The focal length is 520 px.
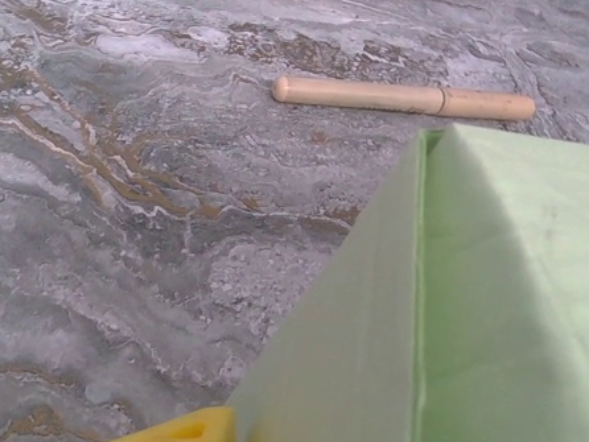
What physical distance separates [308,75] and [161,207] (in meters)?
0.102

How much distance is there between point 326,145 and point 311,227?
4.3 cm

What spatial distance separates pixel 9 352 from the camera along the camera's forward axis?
12.1 centimetres

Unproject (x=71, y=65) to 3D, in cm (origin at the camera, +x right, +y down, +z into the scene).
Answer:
(-7.9, -5.6, 18.2)

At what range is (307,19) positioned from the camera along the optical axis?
0.256 m

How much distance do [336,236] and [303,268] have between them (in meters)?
0.020

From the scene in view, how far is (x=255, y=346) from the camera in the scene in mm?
146

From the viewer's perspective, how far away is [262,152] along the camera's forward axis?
0.630 ft

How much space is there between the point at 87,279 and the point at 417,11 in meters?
0.248

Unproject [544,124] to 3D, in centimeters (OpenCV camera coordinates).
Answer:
(13.1, -5.1, 28.0)

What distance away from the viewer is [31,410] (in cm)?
11.5

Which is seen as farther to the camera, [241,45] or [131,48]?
[241,45]

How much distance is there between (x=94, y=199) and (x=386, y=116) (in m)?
0.134

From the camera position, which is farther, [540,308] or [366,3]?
[366,3]

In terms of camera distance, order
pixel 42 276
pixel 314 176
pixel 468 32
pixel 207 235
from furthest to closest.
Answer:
pixel 468 32 → pixel 314 176 → pixel 207 235 → pixel 42 276

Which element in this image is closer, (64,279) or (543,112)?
(64,279)

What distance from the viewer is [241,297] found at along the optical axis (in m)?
0.153

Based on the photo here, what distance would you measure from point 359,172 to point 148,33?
10.1 centimetres

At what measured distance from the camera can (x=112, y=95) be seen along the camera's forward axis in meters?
0.181

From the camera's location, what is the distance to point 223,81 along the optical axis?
20.7 centimetres

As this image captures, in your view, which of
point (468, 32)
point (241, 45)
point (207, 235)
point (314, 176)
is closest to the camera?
point (207, 235)

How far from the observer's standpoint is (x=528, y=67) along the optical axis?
31.2 centimetres

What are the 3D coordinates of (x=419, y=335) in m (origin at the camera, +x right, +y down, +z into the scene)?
(0.012, 0.012, 0.052)
